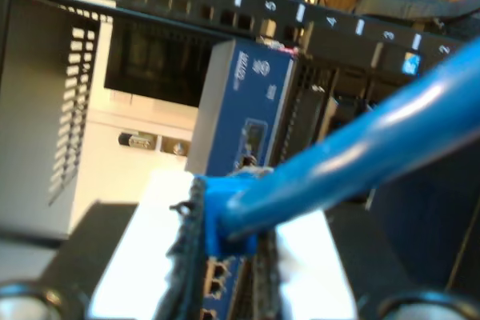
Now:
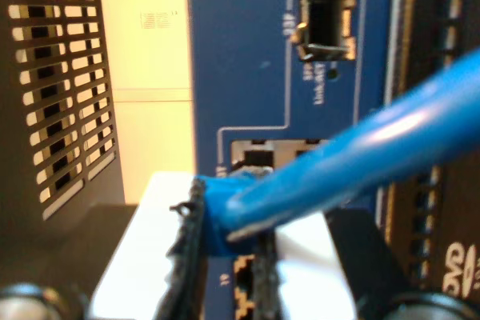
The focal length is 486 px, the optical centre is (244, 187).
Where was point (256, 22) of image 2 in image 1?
[227, 163]
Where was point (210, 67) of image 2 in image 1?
[211, 172]
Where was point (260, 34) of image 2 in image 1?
[228, 166]
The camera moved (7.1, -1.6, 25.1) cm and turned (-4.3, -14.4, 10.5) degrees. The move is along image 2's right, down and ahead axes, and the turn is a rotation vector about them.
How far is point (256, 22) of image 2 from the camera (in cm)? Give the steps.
Same point in image 1: (227, 163)
Lens distortion: small
With the camera's turn undone = (227, 163) rotated by (4.3, 14.4, -10.5) degrees = (343, 117)
Disparity in y = 117 − 22 = 95 px
Pixels from centre = 117 − 187 = -70 px
Depth = (focal length × move down − pixels from centre × move ahead) / disparity = (486 × (-1.6) − (-70) × 25.1) / 95 = (-777.6 − (-1757)) / 95 = 979.4 / 95 = 10.3 cm
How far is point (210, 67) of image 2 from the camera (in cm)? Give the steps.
Same point in image 1: (211, 172)
Lens distortion: small
With the camera's turn undone = (211, 172) rotated by (4.3, 14.4, -10.5) degrees = (328, 130)
Disparity in x = 328 − 210 = 118 px
Pixels from centre = 328 − 244 = 84 px
Depth = (focal length × move right − pixels from centre × move ahead) / disparity = (486 × 7.1 − 84 × 25.1) / 118 = (3450.6 − 2108.4) / 118 = 1342.2 / 118 = 11.4 cm
